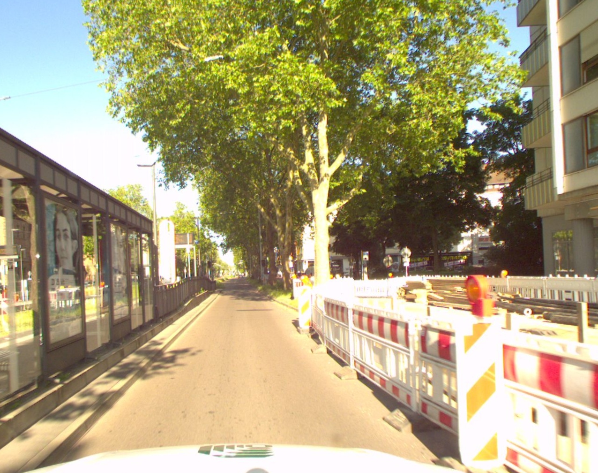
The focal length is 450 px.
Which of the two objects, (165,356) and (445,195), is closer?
(165,356)

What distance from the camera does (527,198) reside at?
73.7ft

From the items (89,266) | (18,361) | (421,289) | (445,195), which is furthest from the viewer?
(445,195)

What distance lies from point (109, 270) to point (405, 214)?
32.9 metres

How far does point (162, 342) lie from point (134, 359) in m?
2.04

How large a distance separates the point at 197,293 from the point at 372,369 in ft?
61.6

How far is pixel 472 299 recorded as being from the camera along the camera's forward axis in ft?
61.9

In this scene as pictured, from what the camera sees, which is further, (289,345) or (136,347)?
(289,345)

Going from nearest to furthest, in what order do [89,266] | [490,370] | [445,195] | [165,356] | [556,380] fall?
[556,380] → [490,370] → [89,266] → [165,356] → [445,195]

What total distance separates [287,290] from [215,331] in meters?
16.0

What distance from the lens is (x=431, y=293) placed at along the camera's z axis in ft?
75.4

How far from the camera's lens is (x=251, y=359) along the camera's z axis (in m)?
8.02

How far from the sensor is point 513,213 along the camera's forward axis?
1834 inches

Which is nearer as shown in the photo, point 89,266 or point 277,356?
point 89,266

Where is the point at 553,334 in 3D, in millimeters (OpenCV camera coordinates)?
(5715, 2283, 11378)

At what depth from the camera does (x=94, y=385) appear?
5433 millimetres

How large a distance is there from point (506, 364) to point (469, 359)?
0.33m

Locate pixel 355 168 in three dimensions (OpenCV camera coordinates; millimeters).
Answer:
(2175, -2781, 20091)

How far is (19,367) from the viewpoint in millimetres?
4169

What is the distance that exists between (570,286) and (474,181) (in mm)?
20642

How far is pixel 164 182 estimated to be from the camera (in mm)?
29485

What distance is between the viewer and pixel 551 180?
20.2m

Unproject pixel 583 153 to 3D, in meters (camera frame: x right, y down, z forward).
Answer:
(9.42, -2.67, 17.47)
